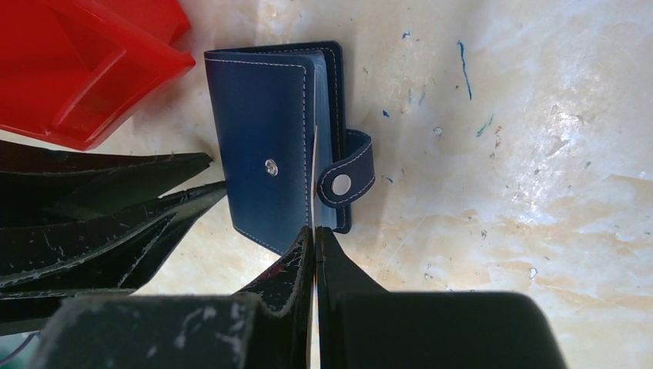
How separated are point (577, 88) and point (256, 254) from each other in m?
0.205

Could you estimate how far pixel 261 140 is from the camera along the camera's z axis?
16.3 centimetres

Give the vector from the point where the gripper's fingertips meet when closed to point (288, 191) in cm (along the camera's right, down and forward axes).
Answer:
(-1.5, -1.8, 1.5)

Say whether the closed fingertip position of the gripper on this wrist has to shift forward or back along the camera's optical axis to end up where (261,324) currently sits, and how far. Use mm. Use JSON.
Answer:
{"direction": "back", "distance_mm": 111}

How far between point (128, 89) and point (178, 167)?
5.1 centimetres

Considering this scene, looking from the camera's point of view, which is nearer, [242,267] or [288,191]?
[288,191]

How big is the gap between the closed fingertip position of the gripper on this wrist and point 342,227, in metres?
0.048

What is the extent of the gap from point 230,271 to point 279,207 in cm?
11.5

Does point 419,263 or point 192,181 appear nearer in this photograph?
point 419,263

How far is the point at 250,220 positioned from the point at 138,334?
16.8cm

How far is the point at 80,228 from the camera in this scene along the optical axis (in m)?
0.141

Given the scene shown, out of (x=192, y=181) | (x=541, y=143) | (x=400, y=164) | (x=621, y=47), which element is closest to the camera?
(x=621, y=47)

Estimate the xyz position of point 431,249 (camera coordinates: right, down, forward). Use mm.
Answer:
(57, 34, 180)

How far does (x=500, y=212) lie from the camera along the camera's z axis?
0.515 ft

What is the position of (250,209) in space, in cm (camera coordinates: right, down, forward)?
(-4.4, 1.3, 19.2)

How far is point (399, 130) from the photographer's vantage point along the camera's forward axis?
160 millimetres

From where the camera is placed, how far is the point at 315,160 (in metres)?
0.149

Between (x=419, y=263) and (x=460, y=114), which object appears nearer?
(x=460, y=114)

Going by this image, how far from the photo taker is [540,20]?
12.2 cm

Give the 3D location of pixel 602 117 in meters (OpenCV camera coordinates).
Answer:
(0.106, -0.027, 0.126)

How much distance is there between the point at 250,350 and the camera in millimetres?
34

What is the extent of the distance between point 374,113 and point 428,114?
2.5 cm

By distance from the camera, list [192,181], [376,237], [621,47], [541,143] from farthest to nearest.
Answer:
[192,181] > [376,237] > [541,143] > [621,47]

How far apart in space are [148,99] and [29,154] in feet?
0.197

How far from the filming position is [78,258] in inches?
5.24

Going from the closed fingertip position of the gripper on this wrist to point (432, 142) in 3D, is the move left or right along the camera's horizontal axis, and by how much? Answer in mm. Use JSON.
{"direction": "right", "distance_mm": 54}

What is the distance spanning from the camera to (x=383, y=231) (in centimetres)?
18.8
